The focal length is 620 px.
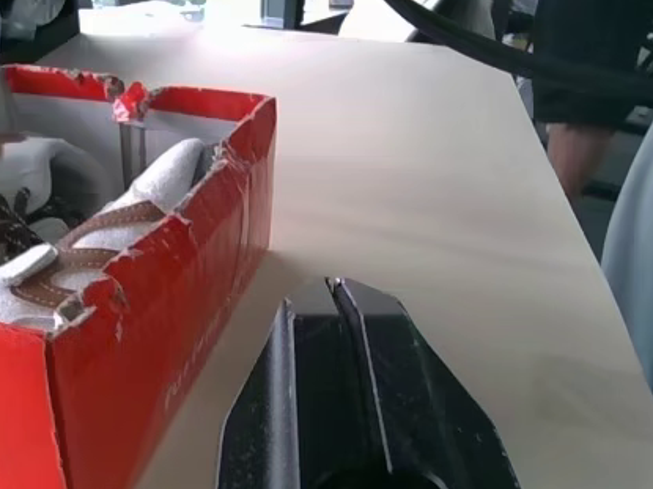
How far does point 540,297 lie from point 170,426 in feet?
0.658

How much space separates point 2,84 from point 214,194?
6.40 inches

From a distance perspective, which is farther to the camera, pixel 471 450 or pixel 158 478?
pixel 158 478

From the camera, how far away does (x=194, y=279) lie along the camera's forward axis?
0.198 metres

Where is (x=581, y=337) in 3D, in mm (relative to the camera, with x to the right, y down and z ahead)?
(119, 44, 296)

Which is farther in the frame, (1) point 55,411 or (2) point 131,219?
(2) point 131,219

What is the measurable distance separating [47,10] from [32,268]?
58.8 centimetres

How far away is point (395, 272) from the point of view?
1.077 ft

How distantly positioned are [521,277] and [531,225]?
67 mm

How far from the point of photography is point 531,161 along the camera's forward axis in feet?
1.623

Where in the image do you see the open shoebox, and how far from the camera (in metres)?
(93, 363), 0.143 metres

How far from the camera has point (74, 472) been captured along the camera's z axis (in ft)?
0.474

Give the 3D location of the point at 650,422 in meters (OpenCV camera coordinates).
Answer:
(0.129, 0.071, 0.251)

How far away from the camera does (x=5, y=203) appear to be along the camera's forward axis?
24.3cm

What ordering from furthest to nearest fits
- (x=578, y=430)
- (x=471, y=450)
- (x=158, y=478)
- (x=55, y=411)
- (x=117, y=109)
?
(x=117, y=109) > (x=578, y=430) > (x=158, y=478) > (x=55, y=411) > (x=471, y=450)

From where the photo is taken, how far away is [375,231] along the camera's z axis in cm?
36.6

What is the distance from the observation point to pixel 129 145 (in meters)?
0.302

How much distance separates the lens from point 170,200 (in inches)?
8.65
